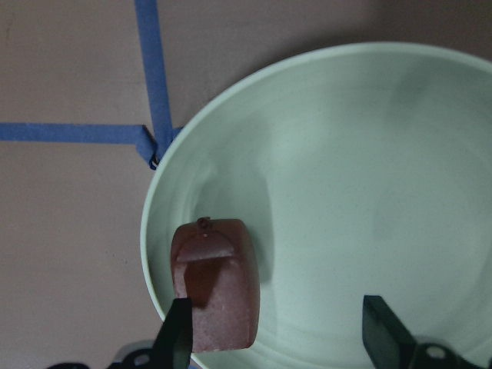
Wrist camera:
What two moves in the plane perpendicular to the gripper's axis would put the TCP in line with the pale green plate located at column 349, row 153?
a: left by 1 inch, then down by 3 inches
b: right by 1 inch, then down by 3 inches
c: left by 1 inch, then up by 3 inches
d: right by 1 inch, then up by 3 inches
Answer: d
